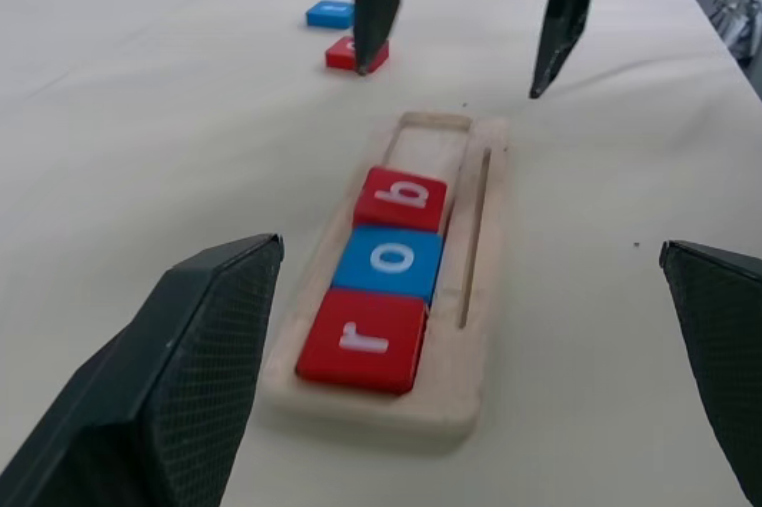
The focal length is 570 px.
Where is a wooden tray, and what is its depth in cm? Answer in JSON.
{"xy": [458, 149], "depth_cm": 26.6}
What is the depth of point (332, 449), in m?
0.145
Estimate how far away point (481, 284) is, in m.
0.187
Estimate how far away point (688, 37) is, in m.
0.408
